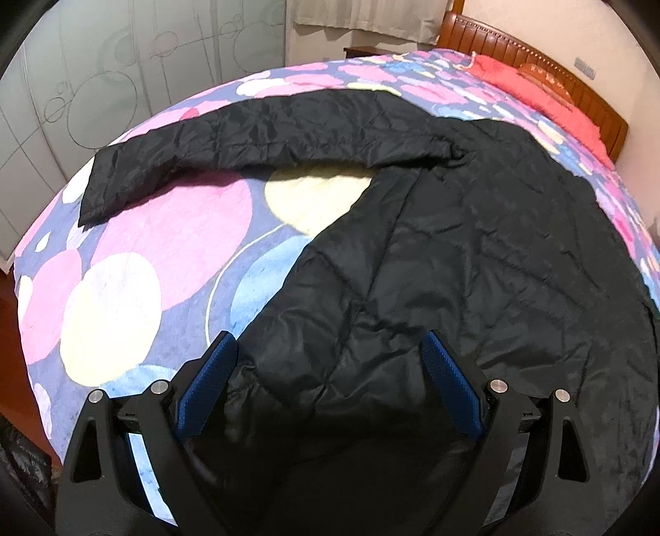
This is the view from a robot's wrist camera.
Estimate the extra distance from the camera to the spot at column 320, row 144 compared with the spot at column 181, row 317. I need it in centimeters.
Approximately 6.8 cm
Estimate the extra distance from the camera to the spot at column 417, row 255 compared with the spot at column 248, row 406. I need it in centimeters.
Approximately 4.6 cm
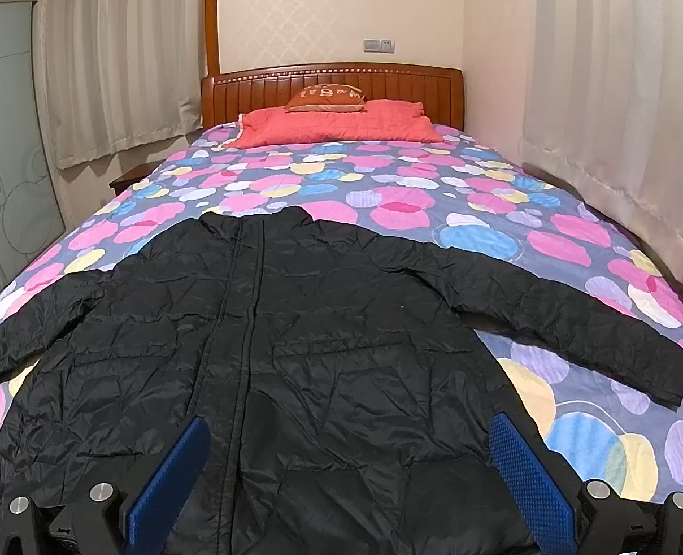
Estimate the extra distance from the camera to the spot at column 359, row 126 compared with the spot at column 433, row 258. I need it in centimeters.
Approximately 92.2 cm
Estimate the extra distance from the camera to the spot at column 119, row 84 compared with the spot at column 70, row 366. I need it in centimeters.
Approximately 121.6 cm
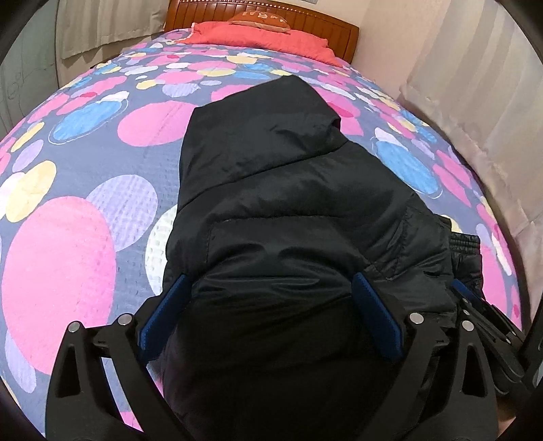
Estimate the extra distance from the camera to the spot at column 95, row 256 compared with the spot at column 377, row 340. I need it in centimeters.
Approximately 5.3 cm
